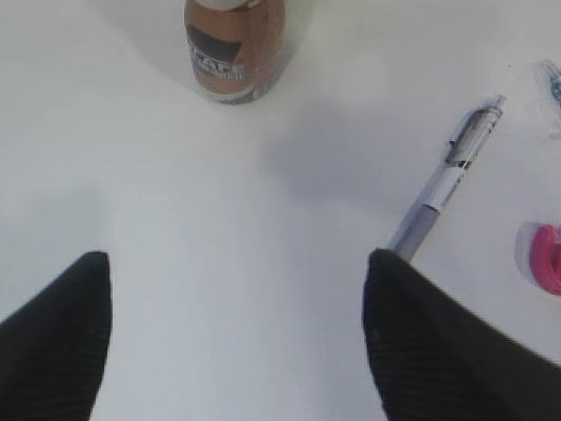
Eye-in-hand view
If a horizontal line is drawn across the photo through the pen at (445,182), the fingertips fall below it.
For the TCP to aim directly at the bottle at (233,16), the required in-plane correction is 0.001 m to the left and 0.043 m up.
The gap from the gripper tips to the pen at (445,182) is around 0.248 m.
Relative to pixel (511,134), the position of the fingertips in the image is lower.
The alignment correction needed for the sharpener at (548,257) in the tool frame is 0.185 m to the right and 0.096 m down.
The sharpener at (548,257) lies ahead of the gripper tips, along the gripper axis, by 0.164 m.
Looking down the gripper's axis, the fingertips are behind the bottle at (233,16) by 0.165 m.
